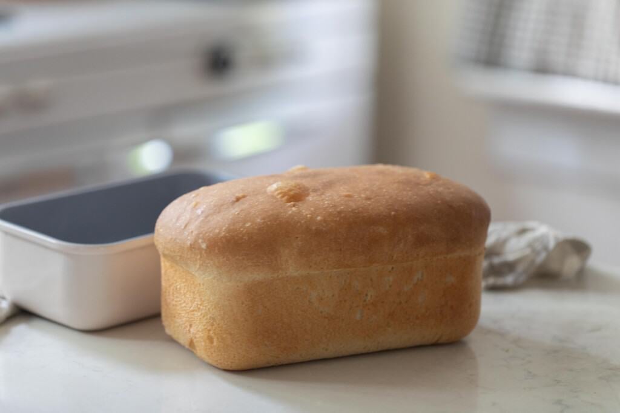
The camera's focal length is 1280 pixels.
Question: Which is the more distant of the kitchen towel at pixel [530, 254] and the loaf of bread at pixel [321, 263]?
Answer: The kitchen towel

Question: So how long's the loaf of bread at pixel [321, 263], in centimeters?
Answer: 22.3 cm

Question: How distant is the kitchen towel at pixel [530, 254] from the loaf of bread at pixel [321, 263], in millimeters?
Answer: 247 mm

